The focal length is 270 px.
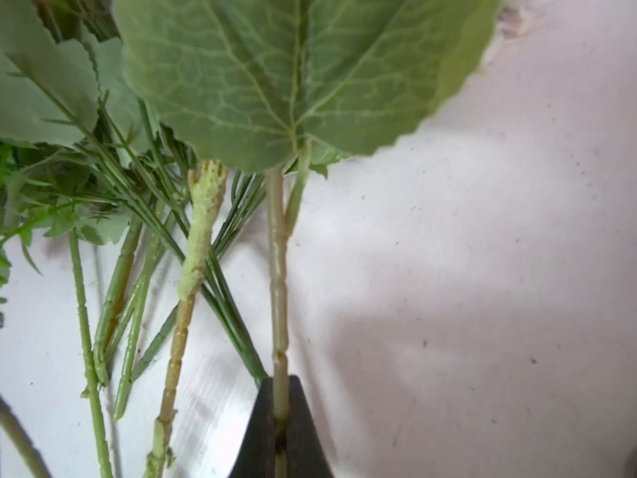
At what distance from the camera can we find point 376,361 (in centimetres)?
12.2

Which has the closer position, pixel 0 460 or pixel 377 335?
pixel 377 335

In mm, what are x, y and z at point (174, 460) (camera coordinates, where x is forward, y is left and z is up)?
(128, 74, -106)

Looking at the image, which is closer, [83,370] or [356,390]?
[356,390]

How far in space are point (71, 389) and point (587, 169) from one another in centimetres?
29.0

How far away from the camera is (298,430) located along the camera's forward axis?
0.07 m

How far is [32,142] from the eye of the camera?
0.10 m

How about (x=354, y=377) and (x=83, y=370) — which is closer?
(x=354, y=377)

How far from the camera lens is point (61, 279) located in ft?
0.57

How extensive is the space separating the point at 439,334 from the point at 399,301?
1.9 centimetres

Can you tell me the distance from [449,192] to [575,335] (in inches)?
2.58

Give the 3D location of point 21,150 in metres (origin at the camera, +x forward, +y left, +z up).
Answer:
(0.106, 0.139, 0.039)

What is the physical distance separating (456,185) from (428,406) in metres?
0.09

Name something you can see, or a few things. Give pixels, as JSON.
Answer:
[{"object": "stalk", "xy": [278, 290]}]

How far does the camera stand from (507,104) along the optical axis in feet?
0.45

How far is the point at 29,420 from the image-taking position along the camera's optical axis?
0.15 meters

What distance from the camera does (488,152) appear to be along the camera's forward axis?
0.13 m

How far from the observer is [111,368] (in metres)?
0.15
